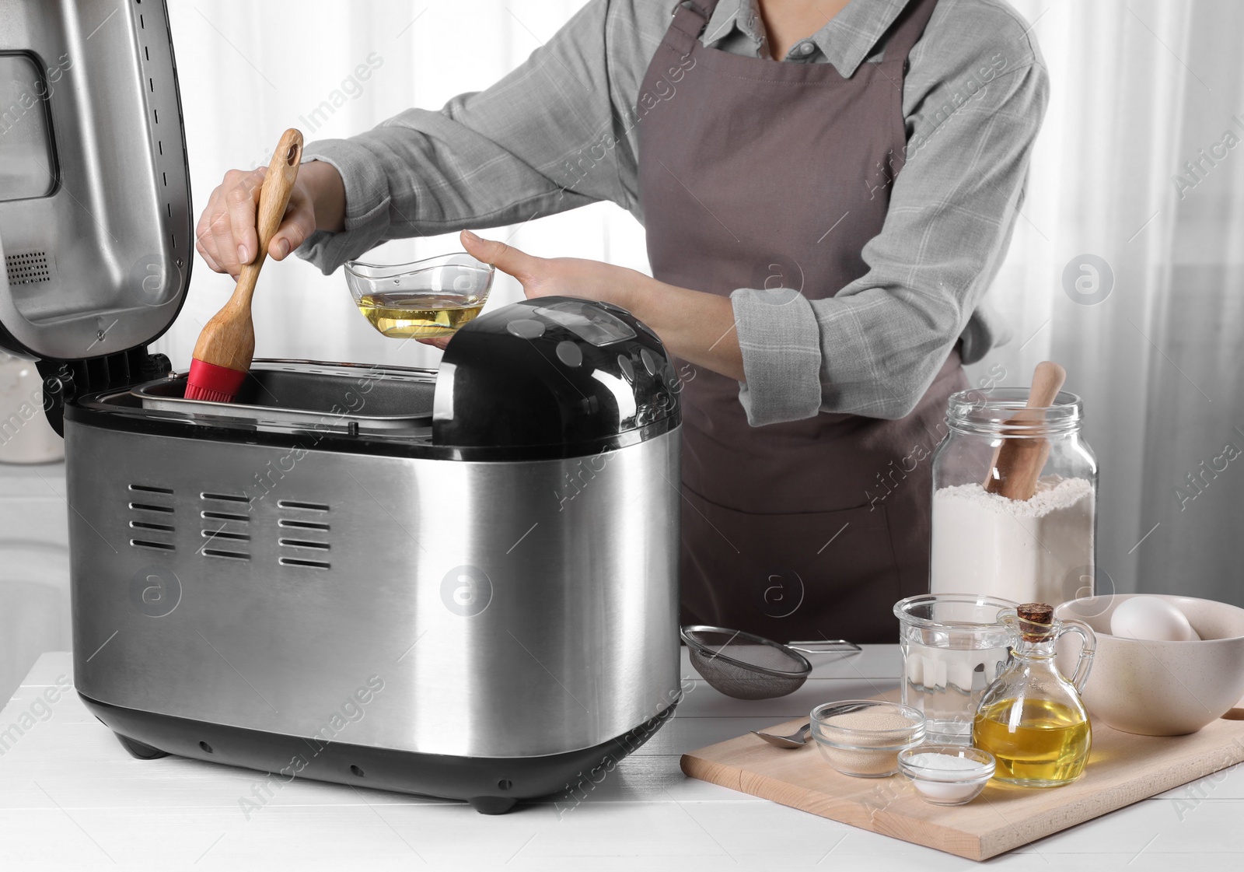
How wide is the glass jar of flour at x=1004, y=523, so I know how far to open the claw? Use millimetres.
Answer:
Approximately 108mm.
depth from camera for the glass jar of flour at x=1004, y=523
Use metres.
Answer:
Roughly 1.243m.
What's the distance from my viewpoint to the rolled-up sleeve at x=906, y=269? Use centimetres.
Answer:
142.4cm from the camera.
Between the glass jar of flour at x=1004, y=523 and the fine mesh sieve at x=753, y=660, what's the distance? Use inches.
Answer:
It's about 7.6in.
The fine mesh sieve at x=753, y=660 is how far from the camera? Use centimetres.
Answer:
That's 127.5cm.
